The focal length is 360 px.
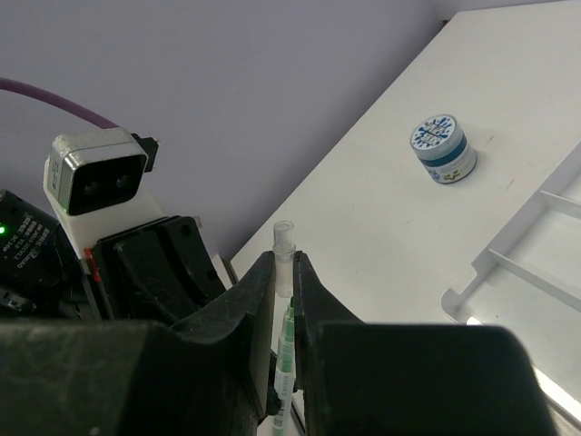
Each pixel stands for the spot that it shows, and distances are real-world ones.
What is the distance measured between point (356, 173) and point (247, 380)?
59.5cm

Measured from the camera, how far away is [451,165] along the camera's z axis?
1.509ft

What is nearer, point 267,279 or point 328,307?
point 328,307

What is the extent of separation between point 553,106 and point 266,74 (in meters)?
0.469

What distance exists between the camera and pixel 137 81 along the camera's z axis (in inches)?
23.67

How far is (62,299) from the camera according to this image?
0.795 ft

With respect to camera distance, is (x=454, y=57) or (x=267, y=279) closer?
(x=267, y=279)

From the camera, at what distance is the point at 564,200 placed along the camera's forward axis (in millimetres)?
351

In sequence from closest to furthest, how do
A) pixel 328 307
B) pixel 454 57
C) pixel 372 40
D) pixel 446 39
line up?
pixel 328 307 → pixel 454 57 → pixel 446 39 → pixel 372 40

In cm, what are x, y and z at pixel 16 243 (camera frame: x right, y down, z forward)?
(-17.5, 1.8, 21.9)

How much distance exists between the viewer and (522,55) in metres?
0.532

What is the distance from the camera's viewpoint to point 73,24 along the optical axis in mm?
541

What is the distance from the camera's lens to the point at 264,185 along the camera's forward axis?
765 mm

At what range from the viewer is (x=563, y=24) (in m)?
0.514

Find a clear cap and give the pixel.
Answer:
[284,249]

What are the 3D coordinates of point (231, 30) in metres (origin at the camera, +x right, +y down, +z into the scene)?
(-0.118, -0.328, 0.629)

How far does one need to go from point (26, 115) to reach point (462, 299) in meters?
0.684

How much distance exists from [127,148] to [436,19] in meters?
0.805
